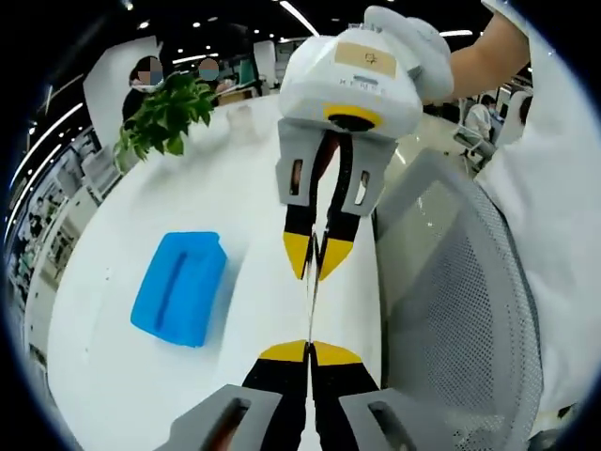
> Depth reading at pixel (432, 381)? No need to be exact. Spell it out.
One hundred forty millimetres.
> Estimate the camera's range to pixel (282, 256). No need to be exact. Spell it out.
Three hundred millimetres.
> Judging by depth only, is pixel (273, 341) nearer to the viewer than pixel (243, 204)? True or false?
True.
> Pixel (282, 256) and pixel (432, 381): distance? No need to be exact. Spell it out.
Two hundred sixty-four millimetres.
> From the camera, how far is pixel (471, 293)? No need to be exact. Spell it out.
One hundred fifty-five millimetres.
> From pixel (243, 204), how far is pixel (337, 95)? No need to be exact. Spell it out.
Three hundred fifty-five millimetres.
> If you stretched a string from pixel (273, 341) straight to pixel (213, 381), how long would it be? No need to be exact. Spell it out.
One hundred four millimetres.
